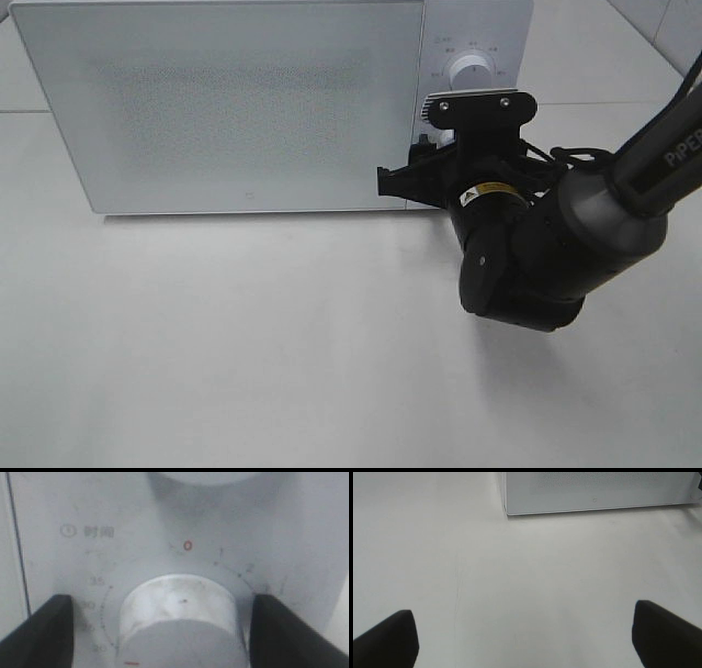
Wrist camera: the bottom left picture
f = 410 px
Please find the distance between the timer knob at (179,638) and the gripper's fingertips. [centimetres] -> 1.5 centimetres
